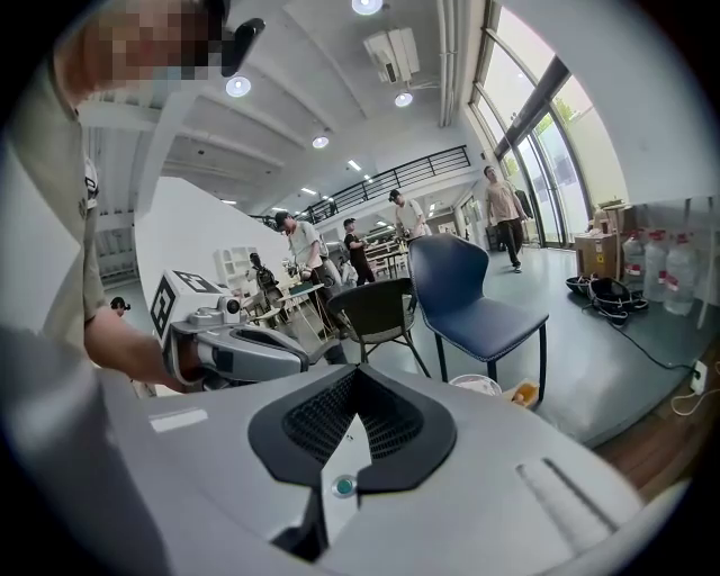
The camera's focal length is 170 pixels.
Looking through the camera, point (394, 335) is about 84.0 cm away.
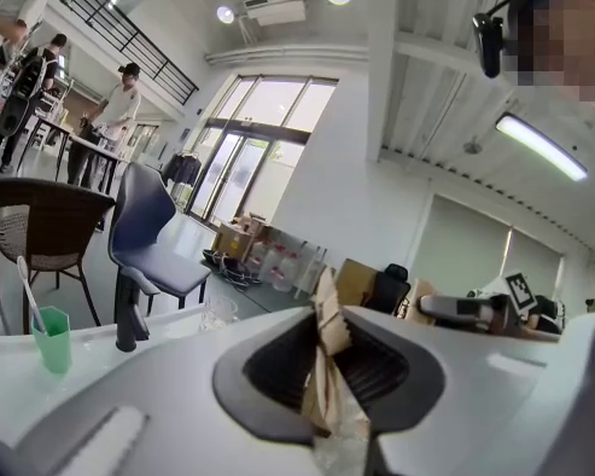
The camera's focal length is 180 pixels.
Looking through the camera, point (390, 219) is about 258.5 cm away.
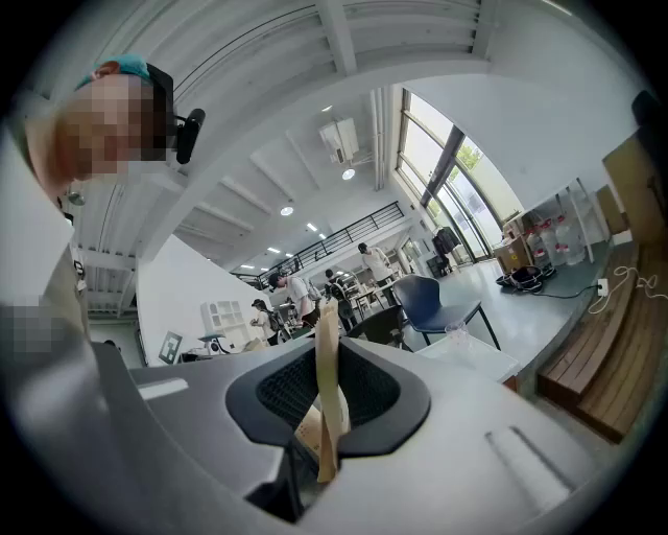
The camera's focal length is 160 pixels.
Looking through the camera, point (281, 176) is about 566.7 cm away.
